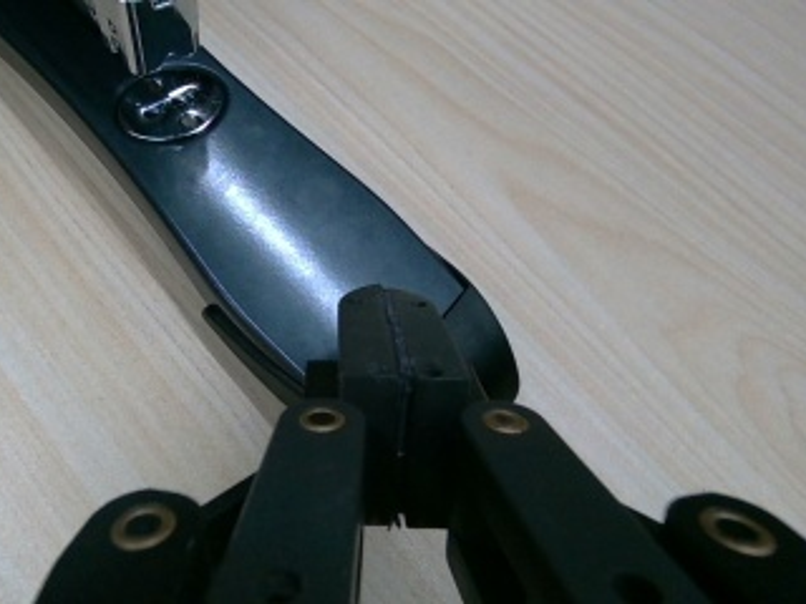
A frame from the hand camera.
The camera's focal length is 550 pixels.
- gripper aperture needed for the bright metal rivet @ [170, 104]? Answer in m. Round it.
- 0.03 m
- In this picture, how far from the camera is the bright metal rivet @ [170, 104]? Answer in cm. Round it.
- 13 cm
